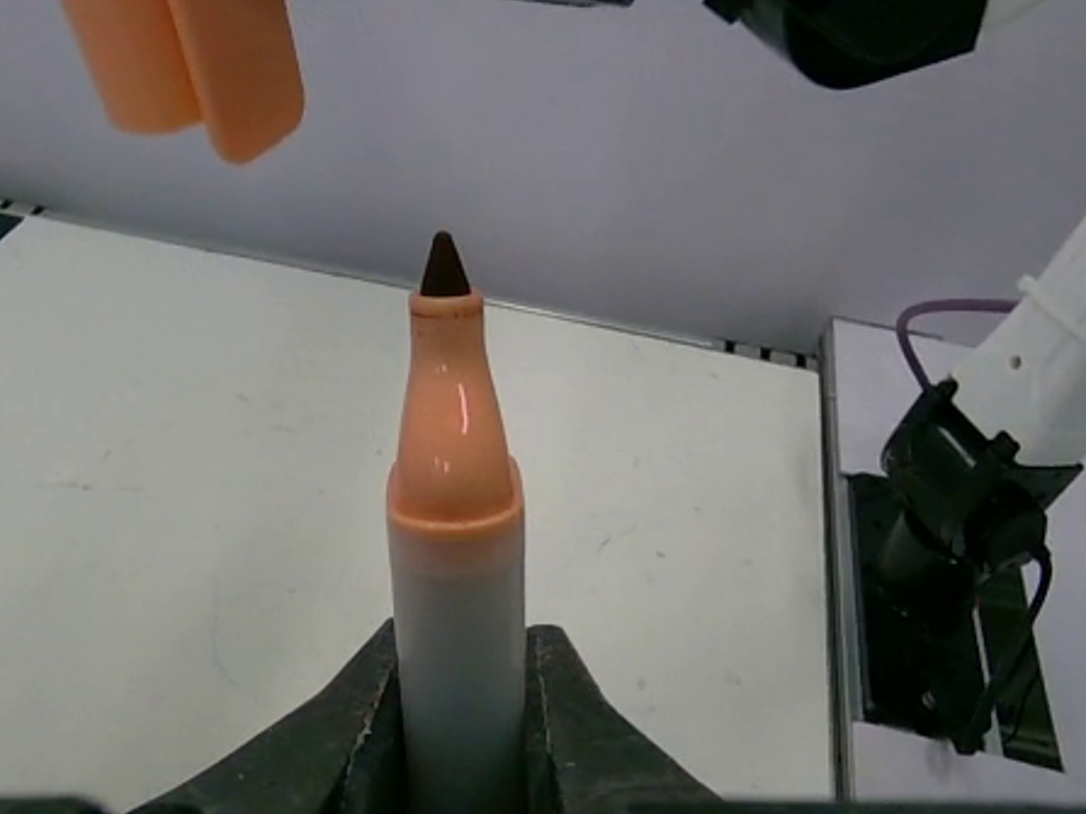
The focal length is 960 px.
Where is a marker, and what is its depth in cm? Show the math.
Position in the image: (457, 494)
Endpoints: (399, 649), (523, 643)
Apparent size = sqrt((523 - 399)^2 + (649 - 643)^2) = 124 px
Actual size: about 1.4 cm
Depth = focal length * actual size / apparent size = 960 * 1.4 / 124 = 10.8 cm
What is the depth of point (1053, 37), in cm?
61.0
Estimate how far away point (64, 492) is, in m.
0.58
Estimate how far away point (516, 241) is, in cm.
78.0
